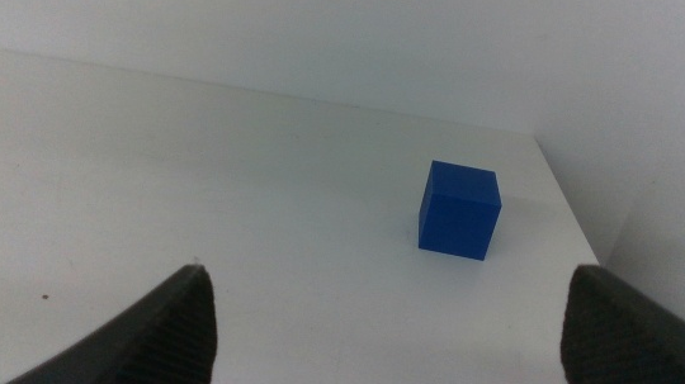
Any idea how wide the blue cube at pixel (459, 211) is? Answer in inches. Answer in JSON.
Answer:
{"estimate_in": 2.0}
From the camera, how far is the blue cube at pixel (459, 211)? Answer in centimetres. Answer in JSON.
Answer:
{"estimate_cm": 39.7}
